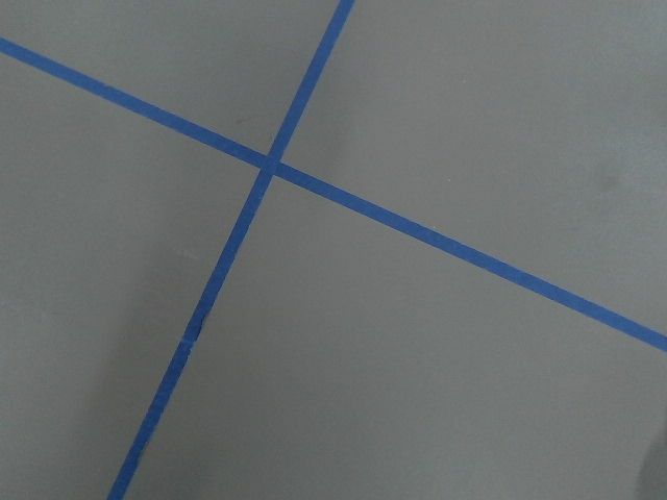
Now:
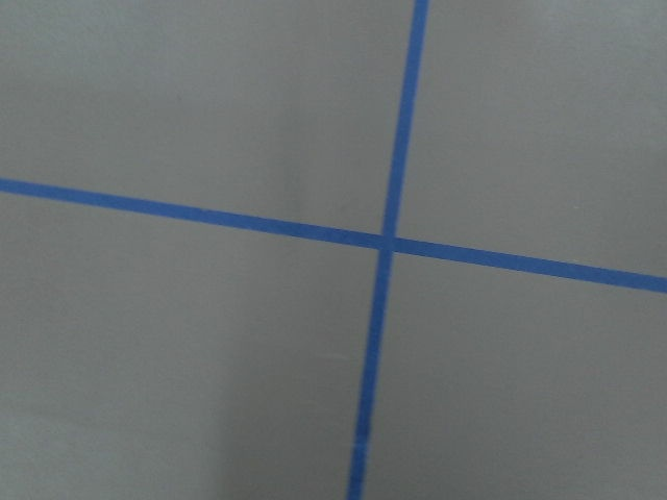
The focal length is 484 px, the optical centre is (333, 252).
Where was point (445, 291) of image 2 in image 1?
[309, 223]
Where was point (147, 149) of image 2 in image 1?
[69, 11]
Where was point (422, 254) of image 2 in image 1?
[299, 184]
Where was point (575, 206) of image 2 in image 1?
[447, 180]
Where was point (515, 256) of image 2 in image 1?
[381, 210]
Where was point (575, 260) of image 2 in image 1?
[432, 228]
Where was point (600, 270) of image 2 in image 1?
[451, 243]
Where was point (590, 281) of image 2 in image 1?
[439, 250]
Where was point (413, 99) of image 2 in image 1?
[332, 40]
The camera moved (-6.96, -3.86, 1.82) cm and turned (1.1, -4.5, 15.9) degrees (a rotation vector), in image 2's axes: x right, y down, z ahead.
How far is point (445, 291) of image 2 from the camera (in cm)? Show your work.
Match in image 1: (309, 223)
Lens distortion: small
With the camera's turn undone = (309, 223) rotated by (-1.1, 4.5, -15.9) degrees = (341, 235)
Parallax in x = 341 - 445 = -104 px
Pixels from centre = 341 - 333 = 8 px
Depth = (focal length * move right - pixels from centre * move ahead) / parallax = (484 * (-6.96) - 8 * 1.82) / (-104) = (-3368.64 - 14.56) / (-104) = -3383.2 / (-104) = 32.5 cm
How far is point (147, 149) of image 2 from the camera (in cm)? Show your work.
Match in image 1: (69, 11)
Lens distortion: small
With the camera's turn undone = (69, 11) rotated by (-1.1, 4.5, -15.9) degrees = (67, 104)
Parallax in x = 67 - 147 = -80 px
Pixels from centre = 67 - 333 = -266 px
Depth = (focal length * move right - pixels from centre * move ahead) / parallax = (484 * (-6.96) - (-266) * 1.82) / (-80) = (-3368.64 - (-484.12)) / (-80) = -2884.52 / (-80) = 36.1 cm
